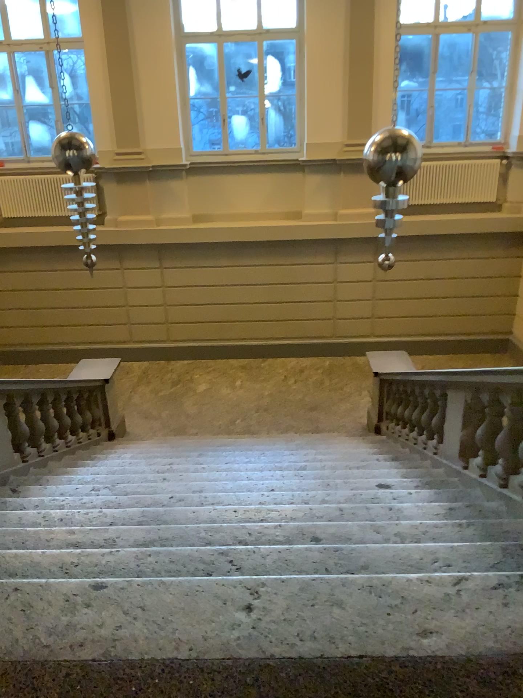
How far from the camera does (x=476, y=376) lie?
349cm

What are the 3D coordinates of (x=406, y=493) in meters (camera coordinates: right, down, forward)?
(0.86, 0.90, 3.40)

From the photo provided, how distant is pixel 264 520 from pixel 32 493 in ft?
5.38

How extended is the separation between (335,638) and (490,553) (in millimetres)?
865

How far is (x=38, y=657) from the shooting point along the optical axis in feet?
5.83

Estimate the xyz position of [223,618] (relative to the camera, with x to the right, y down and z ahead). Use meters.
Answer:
(-0.12, 0.91, 1.90)

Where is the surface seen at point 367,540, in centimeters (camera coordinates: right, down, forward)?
(47, 87, 254)

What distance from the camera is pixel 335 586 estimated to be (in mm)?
2055

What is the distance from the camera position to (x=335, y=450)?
4.99m

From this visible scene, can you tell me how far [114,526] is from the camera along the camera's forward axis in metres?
2.86

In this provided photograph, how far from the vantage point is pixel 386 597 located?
198 cm

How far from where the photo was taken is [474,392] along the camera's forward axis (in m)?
3.75

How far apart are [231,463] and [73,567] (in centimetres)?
245

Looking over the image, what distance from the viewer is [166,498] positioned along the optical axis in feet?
11.4

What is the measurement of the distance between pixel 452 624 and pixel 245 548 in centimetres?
94

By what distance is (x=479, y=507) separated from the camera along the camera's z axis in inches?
118
